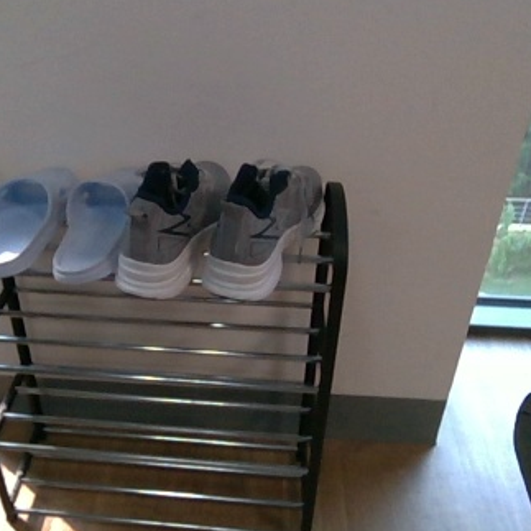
- From the viewpoint of someone looking back toward the camera, is the sneaker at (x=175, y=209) on their left or right? Answer in JSON.
- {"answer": "right"}
- Which way should the sneaker slide to get closer to the centre of the photo, right or left? Answer in JSON.
- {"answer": "right"}
